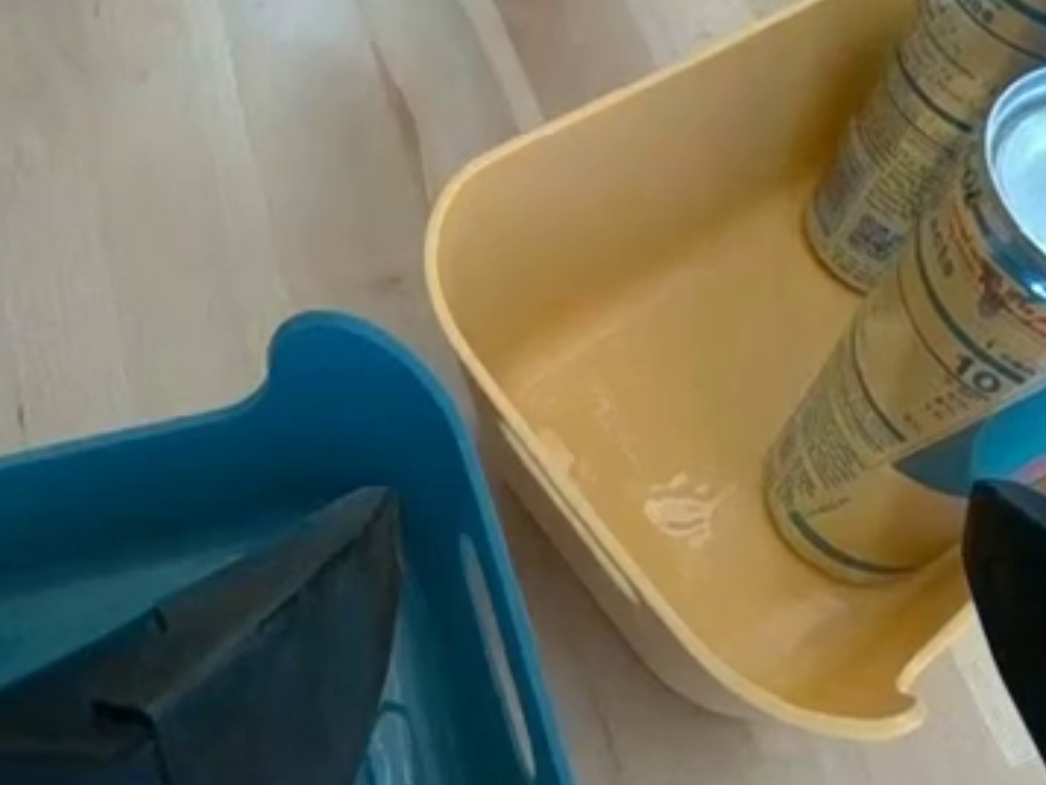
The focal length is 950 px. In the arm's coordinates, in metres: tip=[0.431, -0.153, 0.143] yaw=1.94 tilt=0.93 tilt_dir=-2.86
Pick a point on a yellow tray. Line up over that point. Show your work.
Yellow tray: at (628, 411)
Going straight down, the gripper lands at: (570, 769)
Gap right in the image ≈ 0.014 m
Gap up in the image ≈ 0.094 m
Image right, in the arm's axes = (cos(yaw), sin(yaw)) = (cos(1.94), sin(1.94)) = (-0.361, 0.933)
Image up, in the arm's axes = (-sin(yaw), cos(yaw)) = (-0.933, -0.361)
Move = gap right * image right + gap up * image up = 0.014 * (-0.361, 0.933) + 0.094 * (-0.933, -0.361) = (-0.093, -0.021) m
Target = tip + move = (0.431, -0.153) + (-0.093, -0.021) = (0.338, -0.174) m
Length of the move = sqrt((-0.093)^2 + (-0.021)^2) = 0.095 m
Already lined up (within 0.02 m)? 0.095 >= 0.02, so no
